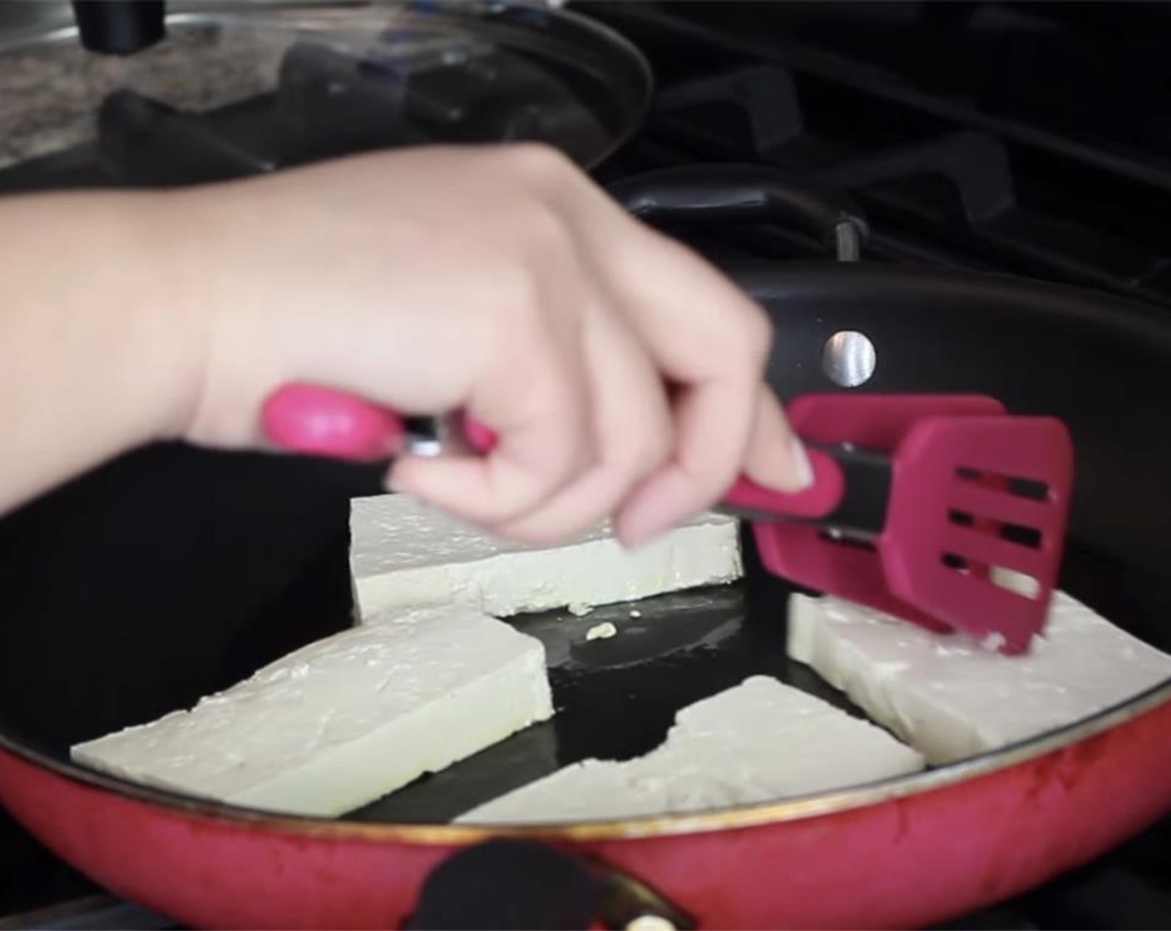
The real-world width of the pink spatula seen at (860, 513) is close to 4.3 cm.
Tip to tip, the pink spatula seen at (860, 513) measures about 17.9 cm.
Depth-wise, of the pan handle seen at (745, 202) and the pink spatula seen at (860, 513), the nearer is the pink spatula.
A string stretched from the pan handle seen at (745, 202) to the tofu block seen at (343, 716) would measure 19.3 cm.
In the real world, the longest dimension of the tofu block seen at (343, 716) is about 10.7 cm.
